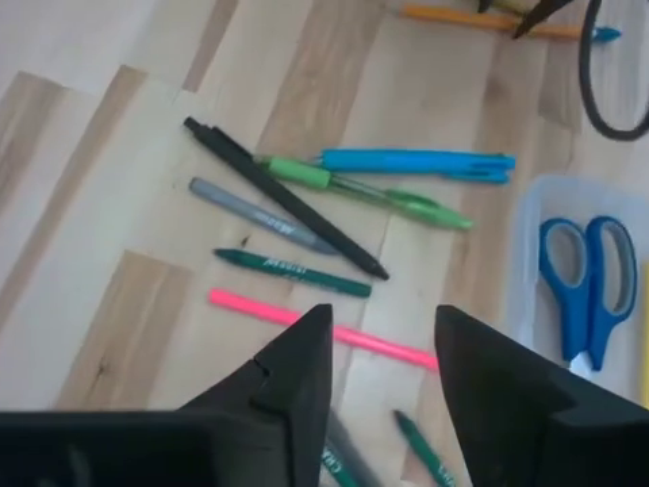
- the spot at (x=164, y=84) camera range: 259 mm
- nearer the camera, the spot at (x=505, y=383) or the spot at (x=7, y=272): the spot at (x=505, y=383)
- viewer distance to the spot at (x=107, y=353): 219 mm
- the spot at (x=480, y=163) distance from lens: 281 mm
- depth at the spot at (x=121, y=121): 248 mm
- line length the spot at (x=107, y=353) to the spot at (x=7, y=272): 62 mm
